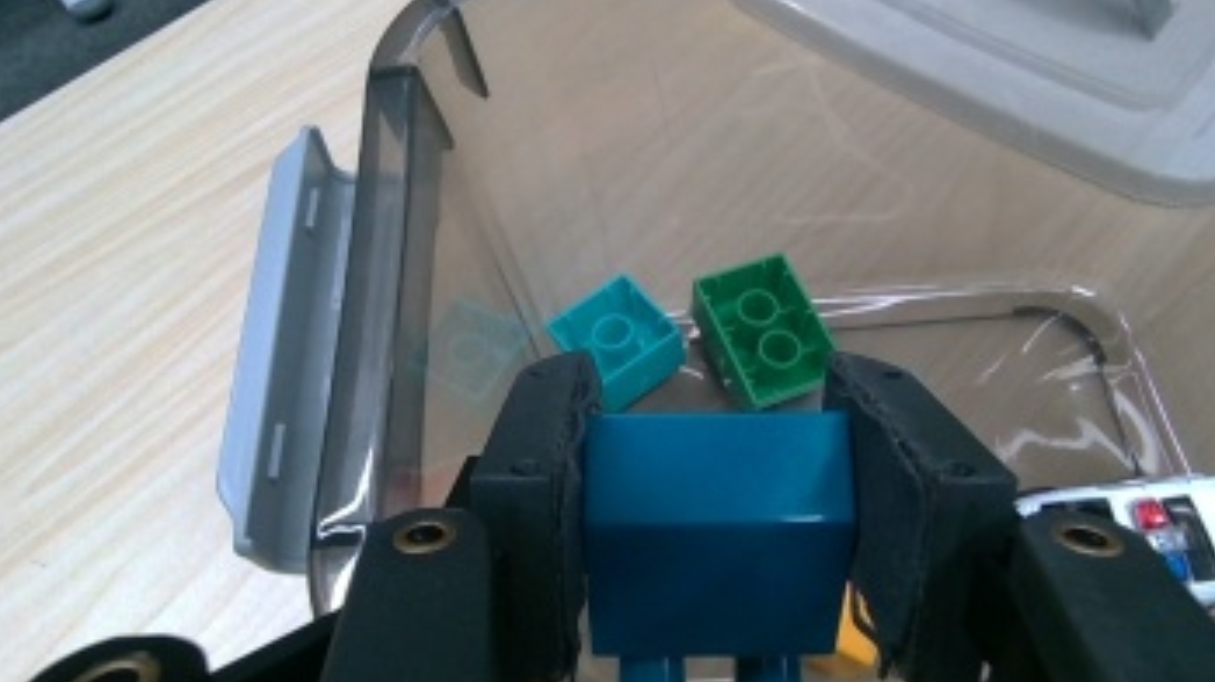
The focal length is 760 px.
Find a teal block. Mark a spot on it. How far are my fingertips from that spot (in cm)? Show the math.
Where the fingertips would meet: at (708, 430), depth ≈ 11.4 cm
Teal block: at (621, 335), depth ≈ 24.3 cm
Forward = object depth - fingertip depth = 24.3 - 11.4 = 12.9 cm
Right of the fingertips ≈ -1.7 cm
Down from the fingertips ≈ -2.2 cm
Straight-line distance = √(forward² + right² + down²) = √(12.9² + (-1.7)² + (-2.2)²) = 13.2 cm
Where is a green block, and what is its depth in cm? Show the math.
Position in the image: (760, 328)
Opposite edges: (712, 354), (814, 310)
Size in the image = √((814 - 712)² + (354 - 310)²) = 111 px
Actual size ≈ 3.5 cm
Distance = focal length · actual size / size in the image = 760 · 3.5 / 111 = 24.0 cm
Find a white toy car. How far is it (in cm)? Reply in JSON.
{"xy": [1185, 541], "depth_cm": 18.6}
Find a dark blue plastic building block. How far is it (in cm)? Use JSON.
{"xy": [718, 527], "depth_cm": 9.0}
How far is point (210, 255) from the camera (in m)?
0.29
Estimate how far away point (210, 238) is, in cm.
29.9
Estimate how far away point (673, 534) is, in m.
0.09
